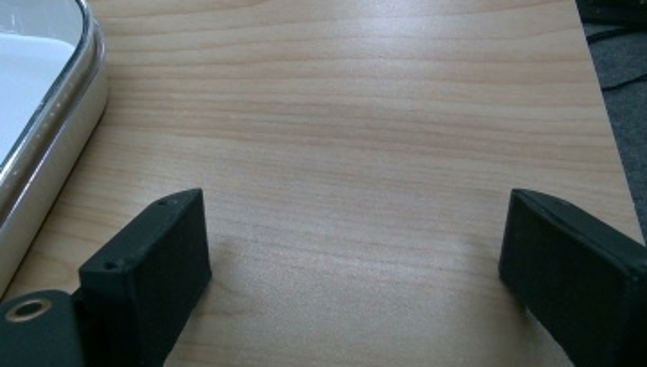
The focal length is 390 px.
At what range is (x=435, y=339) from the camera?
0.307ft

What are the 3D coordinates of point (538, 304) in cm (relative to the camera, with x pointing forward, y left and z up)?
(7.6, -4.2, -2.4)

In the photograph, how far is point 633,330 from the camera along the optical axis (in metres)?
0.059

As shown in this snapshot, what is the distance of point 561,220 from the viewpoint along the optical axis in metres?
0.071

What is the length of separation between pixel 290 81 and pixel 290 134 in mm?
22

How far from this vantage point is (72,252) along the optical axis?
10.5 centimetres

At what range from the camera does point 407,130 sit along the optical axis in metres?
0.125

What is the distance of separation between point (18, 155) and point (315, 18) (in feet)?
0.353

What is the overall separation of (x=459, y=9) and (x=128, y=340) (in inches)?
6.16

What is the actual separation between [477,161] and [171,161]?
0.306 ft

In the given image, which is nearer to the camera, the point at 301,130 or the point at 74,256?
the point at 74,256

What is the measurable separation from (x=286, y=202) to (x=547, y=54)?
10.9cm

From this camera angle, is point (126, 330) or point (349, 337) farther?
point (349, 337)

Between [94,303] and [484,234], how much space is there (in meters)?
0.093

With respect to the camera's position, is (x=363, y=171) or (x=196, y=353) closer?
(x=196, y=353)

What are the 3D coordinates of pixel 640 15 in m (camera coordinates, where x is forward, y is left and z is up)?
(1.146, -0.930, 0.493)

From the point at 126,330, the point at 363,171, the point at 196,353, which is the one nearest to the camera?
the point at 126,330

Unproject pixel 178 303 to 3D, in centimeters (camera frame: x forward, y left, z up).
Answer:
(7.4, 2.8, -2.3)

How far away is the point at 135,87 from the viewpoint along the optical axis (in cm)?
13.5

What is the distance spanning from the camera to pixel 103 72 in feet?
0.392

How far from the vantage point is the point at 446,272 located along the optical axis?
0.334 ft

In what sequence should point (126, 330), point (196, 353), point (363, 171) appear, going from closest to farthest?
point (126, 330), point (196, 353), point (363, 171)

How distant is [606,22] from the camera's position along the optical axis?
1.154 m
